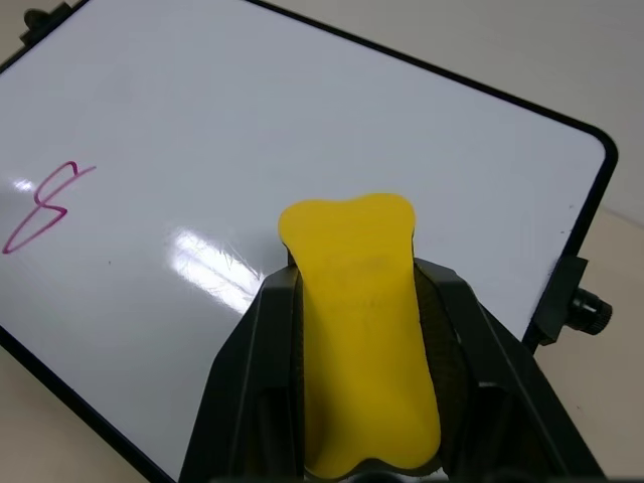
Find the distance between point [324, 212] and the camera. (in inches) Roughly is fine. 4
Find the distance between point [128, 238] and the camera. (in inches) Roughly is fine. 6
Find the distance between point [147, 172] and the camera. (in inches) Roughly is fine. 7
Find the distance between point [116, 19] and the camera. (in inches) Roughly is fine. 9
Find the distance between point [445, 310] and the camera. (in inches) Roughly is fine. 3
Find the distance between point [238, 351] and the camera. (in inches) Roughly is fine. 3
